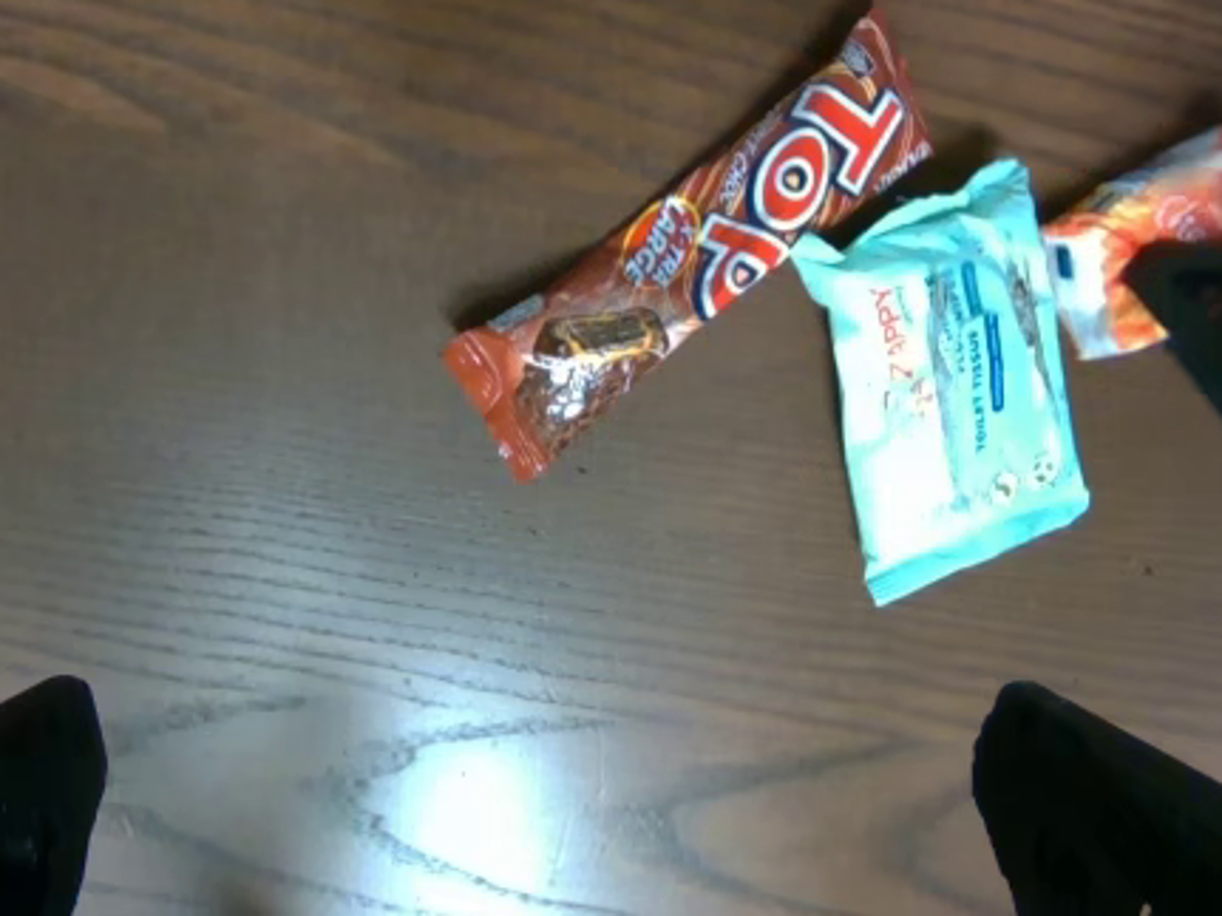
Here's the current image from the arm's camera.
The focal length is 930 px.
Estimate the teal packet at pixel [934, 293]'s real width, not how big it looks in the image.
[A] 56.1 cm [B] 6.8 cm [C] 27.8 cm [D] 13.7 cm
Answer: B
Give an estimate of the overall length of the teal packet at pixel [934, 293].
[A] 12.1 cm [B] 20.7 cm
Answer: A
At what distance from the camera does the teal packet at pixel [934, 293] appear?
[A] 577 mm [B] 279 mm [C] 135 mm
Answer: B
